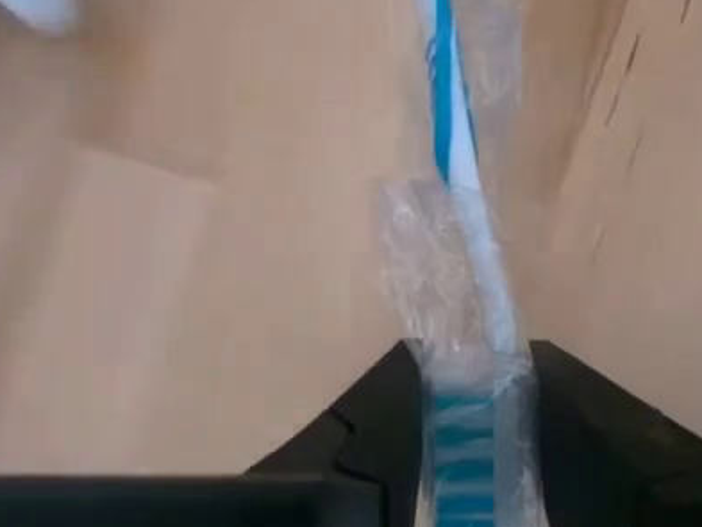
### Determine whether point (208, 81) or point (392, 454) is closer to the camera.
point (392, 454)

### If I'm looking through this camera, how far away is point (254, 127)? Give it in inches. Digits only.
6.4

### How far off is point (604, 393) from whoever took this picture? Give it in inches. Digits only.
3.1

### Quick one: depth of point (317, 508)? Give it in inches. Digits only.
1.4

### Point (317, 113) is how far from the camera? Give it in inches. Digits only.
6.3

### Distance, point (608, 261) to point (254, 127)? Give it in inches. Digits only.
4.0

